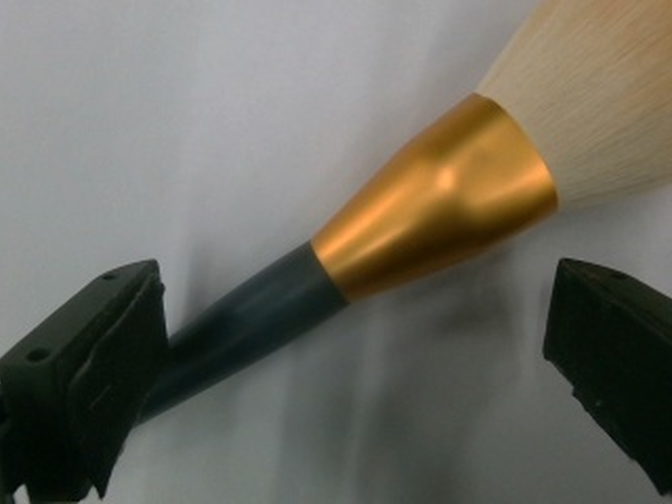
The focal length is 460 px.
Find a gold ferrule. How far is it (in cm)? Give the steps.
Position in the image: (460, 190)
Endpoints: (336, 285), (527, 141)
Apparent span = √((527 - 336)² + (285 - 141)²) = 239 px
Physical span ≈ 4.5 cm
Distance = focal length · physical span / apparent span = 460 · 4.5 / 239 = 8.7 cm
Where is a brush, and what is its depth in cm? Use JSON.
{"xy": [610, 103], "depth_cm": 7.7}
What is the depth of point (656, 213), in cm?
10.5
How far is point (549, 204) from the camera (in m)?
0.086
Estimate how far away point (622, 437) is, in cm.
7.1
